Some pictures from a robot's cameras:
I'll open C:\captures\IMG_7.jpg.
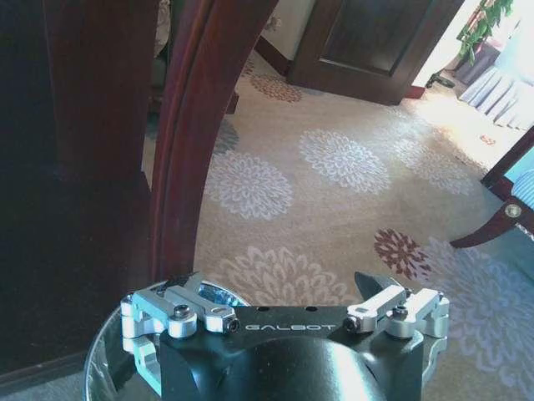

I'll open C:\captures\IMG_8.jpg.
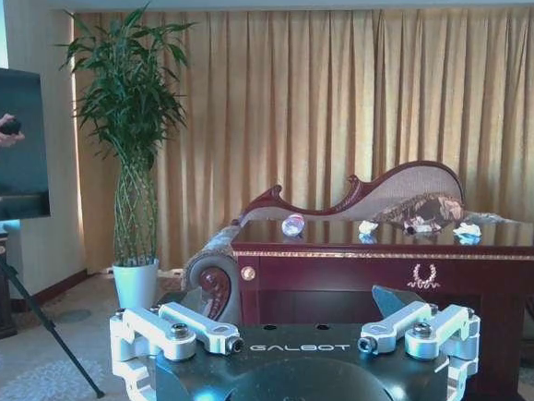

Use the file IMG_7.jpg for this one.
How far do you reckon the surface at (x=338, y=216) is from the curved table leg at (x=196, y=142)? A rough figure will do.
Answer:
0.8 metres.
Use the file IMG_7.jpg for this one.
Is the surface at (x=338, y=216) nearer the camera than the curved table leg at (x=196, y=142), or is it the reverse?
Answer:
The curved table leg at (x=196, y=142).
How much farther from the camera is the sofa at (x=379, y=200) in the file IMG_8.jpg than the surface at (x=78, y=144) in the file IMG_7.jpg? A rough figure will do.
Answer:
1.9 metres.
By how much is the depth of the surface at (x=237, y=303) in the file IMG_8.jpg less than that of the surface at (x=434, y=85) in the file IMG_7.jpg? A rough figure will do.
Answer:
1.1 metres.
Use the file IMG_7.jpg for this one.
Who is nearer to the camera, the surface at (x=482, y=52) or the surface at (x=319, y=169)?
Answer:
The surface at (x=319, y=169).
